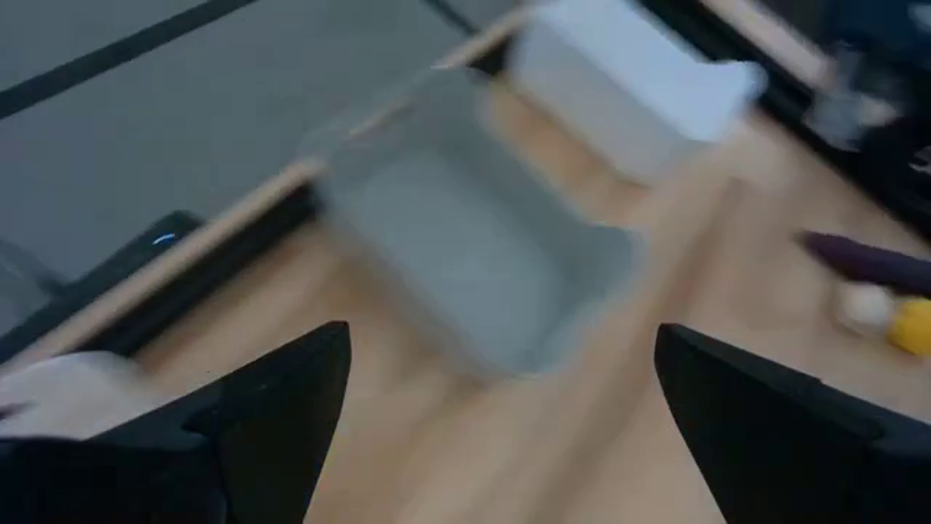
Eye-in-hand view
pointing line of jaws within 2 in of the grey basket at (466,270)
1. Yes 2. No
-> 2. No
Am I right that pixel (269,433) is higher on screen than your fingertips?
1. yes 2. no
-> 2. no
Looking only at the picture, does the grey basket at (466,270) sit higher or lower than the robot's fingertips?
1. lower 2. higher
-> 2. higher
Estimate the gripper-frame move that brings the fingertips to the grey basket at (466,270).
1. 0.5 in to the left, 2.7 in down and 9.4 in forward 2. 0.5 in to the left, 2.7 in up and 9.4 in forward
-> 1. 0.5 in to the left, 2.7 in down and 9.4 in forward
